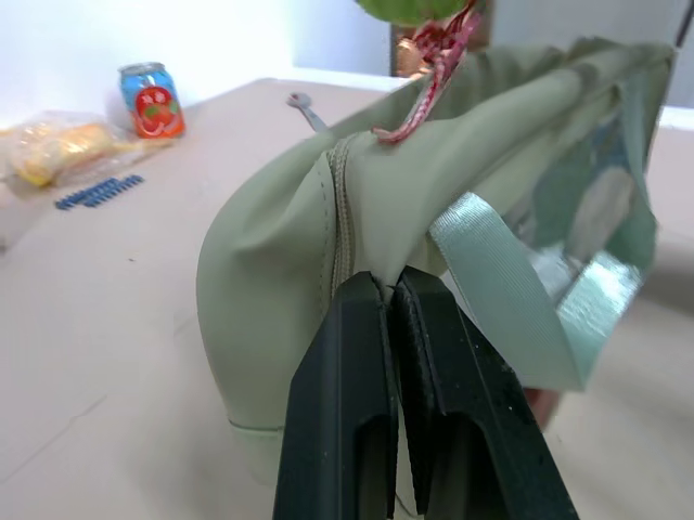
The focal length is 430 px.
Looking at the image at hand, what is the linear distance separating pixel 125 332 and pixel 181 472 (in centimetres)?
11.5

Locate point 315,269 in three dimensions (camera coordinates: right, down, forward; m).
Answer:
(-0.009, 0.002, 0.116)

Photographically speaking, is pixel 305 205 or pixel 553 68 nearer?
pixel 305 205

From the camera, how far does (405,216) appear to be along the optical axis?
0.325ft

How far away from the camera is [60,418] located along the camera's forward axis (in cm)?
22.2

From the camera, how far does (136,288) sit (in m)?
0.31

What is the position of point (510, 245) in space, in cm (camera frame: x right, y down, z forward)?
(4.2, -0.4, 11.2)

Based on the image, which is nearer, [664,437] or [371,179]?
[371,179]

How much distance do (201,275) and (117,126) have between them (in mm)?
549

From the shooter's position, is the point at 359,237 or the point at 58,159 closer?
the point at 359,237

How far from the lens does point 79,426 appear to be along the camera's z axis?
0.22 metres

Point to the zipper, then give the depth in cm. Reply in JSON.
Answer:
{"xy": [342, 217], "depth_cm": 11.2}

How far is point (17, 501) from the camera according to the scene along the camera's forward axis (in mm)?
188

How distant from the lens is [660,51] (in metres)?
0.18

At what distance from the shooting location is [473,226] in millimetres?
109

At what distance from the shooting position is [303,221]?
0.11 meters

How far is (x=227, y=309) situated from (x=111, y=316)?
0.21 metres

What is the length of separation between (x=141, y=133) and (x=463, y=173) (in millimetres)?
528
